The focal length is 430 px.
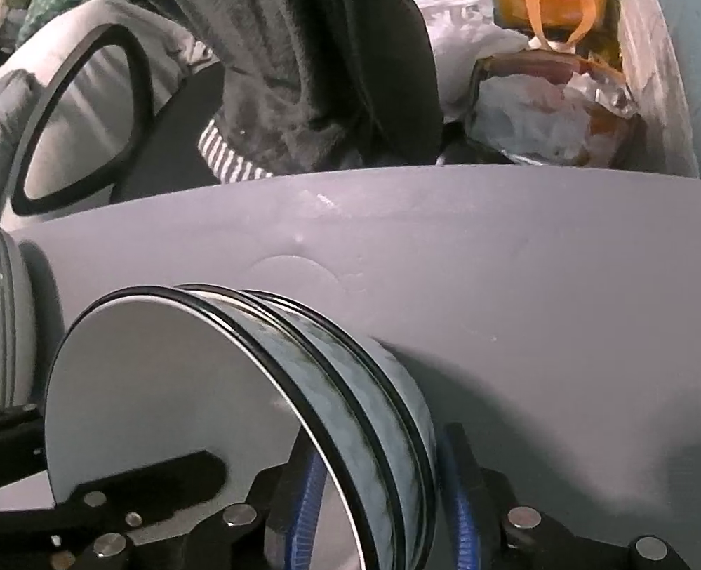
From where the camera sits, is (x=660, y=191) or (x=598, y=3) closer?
(x=660, y=191)

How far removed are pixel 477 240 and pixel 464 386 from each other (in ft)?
0.191

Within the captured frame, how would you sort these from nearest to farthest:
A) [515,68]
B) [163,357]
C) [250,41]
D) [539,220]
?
1. [163,357]
2. [539,220]
3. [250,41]
4. [515,68]

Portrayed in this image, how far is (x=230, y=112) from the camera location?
46.1cm

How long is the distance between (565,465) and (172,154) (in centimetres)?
54.3

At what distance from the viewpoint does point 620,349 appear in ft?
0.467

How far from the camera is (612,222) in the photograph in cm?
14.6

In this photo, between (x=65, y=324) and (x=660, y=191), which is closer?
(x=660, y=191)

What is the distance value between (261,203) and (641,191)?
169 millimetres

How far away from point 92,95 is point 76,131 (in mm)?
103

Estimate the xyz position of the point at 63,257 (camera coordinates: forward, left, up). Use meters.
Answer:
(0.270, 0.212, 0.026)

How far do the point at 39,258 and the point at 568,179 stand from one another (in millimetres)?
362

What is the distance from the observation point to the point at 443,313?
169mm

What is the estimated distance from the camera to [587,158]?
529 millimetres

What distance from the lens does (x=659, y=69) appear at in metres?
0.386

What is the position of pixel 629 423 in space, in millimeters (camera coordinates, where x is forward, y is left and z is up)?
(138, -109, -52)

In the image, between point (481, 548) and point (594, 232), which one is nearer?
point (481, 548)

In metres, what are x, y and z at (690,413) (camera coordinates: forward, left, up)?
(0.128, -0.135, -0.048)

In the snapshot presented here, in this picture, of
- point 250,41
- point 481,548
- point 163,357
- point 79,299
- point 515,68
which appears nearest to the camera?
point 481,548

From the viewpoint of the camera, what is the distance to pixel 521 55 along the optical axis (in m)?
0.531

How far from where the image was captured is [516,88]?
546mm

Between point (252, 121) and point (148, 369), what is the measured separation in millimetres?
378

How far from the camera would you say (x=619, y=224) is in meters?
0.145
